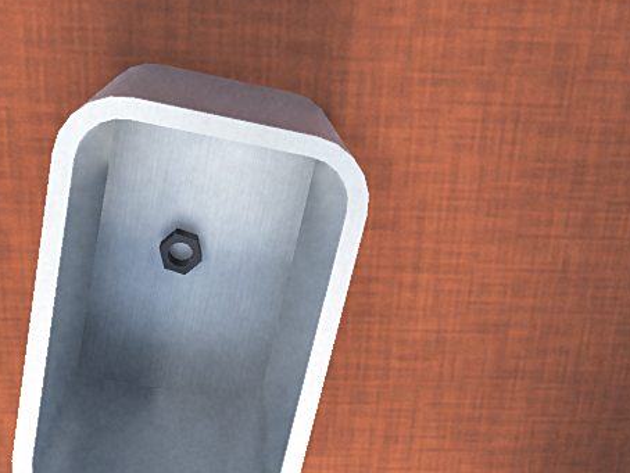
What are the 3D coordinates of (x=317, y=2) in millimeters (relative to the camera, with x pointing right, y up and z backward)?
(1, 74, -266)

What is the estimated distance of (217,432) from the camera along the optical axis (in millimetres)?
278

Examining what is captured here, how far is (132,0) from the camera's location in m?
0.261

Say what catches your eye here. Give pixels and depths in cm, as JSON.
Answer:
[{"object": "bin", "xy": [201, 347], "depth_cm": 29.4}, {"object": "nut", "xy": [181, 264], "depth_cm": 28.0}]

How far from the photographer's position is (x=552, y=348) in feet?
1.017

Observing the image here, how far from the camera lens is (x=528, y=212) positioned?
294 millimetres

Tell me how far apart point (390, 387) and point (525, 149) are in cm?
9.8

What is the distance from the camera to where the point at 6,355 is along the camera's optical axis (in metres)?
0.292

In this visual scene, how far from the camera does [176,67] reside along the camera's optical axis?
268mm

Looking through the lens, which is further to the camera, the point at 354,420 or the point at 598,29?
the point at 354,420

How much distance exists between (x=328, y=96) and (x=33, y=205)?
0.105 m

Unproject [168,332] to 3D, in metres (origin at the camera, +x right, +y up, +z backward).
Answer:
(-0.052, -0.034, -0.291)

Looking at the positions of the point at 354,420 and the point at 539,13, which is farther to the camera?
the point at 354,420

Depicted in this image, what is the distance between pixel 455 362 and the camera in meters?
0.308

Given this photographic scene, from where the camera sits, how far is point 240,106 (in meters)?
0.218

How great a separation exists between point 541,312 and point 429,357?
0.143 feet

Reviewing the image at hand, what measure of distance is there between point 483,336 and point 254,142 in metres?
0.145
